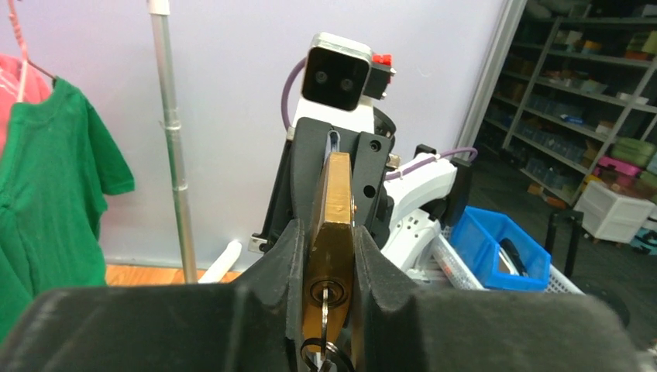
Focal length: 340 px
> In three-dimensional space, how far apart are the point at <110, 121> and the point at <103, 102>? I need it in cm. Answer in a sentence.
The distance of the point at <110, 121> from the point at <103, 102> is about 3.6 cm.
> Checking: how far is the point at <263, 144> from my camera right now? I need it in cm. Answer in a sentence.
The point at <263, 144> lies at roughly 70.8 cm from the camera.
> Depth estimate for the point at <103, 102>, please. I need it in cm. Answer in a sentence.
The estimated depth of the point at <103, 102> from the camera is 63.1 cm.
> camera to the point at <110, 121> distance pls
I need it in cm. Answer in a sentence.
From where the picture was taken, the point at <110, 121> is about 64.7 cm away.
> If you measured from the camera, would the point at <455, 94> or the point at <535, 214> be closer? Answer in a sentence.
Looking at the point at <455, 94> and the point at <535, 214>, the camera sits closer to the point at <455, 94>.
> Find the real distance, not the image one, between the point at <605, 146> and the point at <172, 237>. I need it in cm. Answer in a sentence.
Going straight from the point at <605, 146> to the point at <172, 237> covers 423.0 cm.
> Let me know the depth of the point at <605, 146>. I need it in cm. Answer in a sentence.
Along the camera's viewing axis, the point at <605, 146> is 346.6 cm out.
